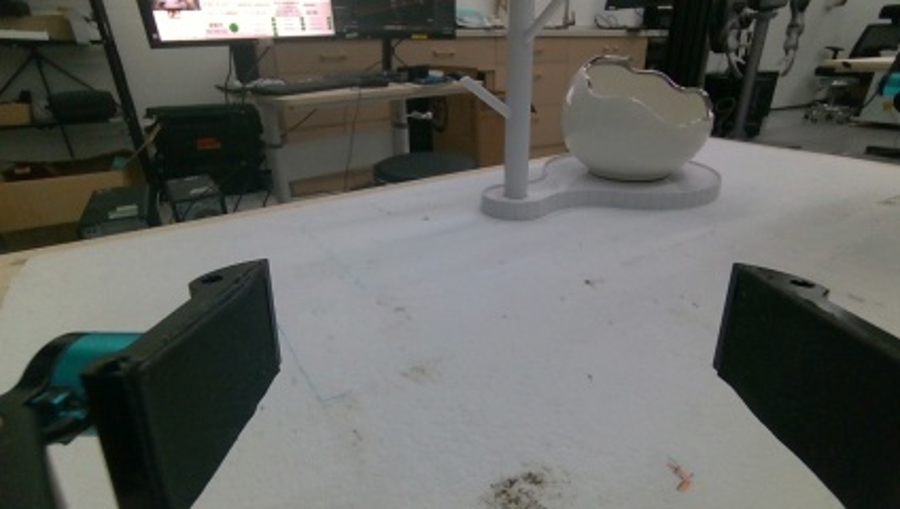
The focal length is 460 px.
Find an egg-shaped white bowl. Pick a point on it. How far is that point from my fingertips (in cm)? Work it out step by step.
Where the fingertips would meet: pixel (489, 285), depth ≈ 11.4 cm
Egg-shaped white bowl: pixel (635, 119), depth ≈ 38.4 cm
Forward = object depth - fingertip depth = 38.4 - 11.4 = 27.0 cm
Right of the fingertips ≈ 14.5 cm
Down from the fingertips ≈ -12.0 cm
Total distance = sqrt(forward^2 + right^2 + down^2) = sqrt(27.0^2 + 14.5^2 + (-12.0)^2) = 32.9 cm
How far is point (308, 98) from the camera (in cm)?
134.4
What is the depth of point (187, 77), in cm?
266.2
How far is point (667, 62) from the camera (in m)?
2.879
